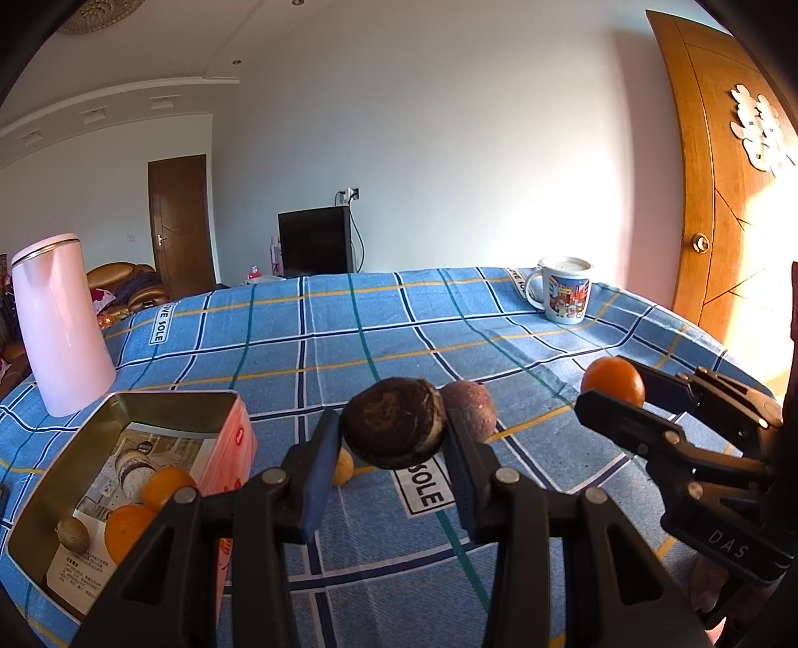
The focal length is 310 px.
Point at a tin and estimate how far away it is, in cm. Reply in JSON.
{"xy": [231, 436], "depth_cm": 17.0}
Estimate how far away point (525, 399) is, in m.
0.262
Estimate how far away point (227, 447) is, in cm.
16.0
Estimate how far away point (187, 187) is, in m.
3.106
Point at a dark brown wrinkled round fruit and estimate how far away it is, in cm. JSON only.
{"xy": [394, 422], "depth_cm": 10.5}
